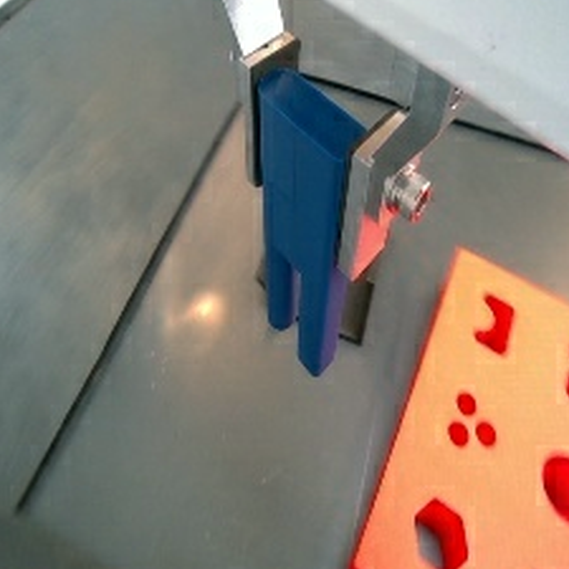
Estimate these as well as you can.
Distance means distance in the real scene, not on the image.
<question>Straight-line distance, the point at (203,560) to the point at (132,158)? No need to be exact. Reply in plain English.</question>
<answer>~30 centimeters</answer>
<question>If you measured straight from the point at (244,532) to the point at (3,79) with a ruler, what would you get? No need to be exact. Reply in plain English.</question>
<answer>It comes to 36 centimeters.</answer>
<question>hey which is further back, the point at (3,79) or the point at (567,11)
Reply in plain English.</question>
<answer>The more distant is the point at (3,79).</answer>
